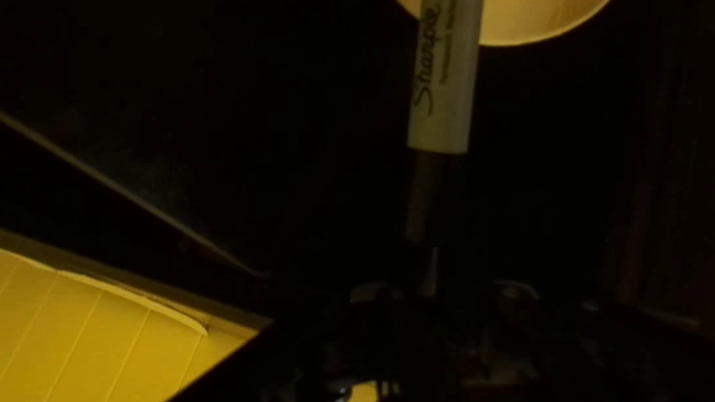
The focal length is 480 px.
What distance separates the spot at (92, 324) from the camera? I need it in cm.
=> 56.3 centimeters
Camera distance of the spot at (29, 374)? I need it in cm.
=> 54.9 centimeters
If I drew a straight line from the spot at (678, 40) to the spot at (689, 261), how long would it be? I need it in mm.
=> 115 millimeters
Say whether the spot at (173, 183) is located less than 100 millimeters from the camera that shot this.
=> no
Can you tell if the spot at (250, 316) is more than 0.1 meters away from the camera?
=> yes
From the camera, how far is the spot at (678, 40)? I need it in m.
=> 0.242 meters
